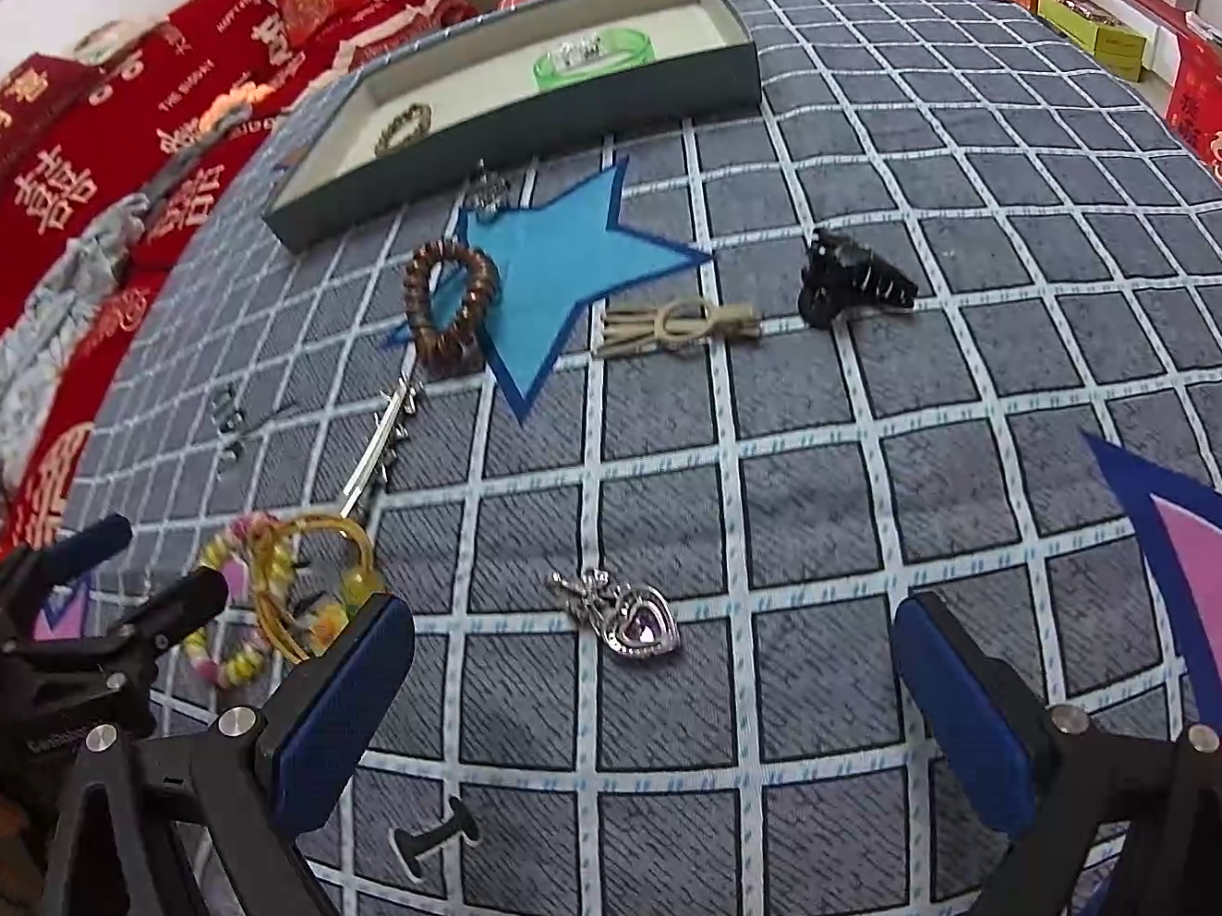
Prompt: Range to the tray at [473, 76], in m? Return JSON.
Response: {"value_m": 0.355}

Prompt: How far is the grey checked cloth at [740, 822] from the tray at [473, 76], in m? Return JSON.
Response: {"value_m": 0.468}

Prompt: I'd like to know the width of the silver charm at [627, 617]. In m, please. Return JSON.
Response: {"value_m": 0.016}

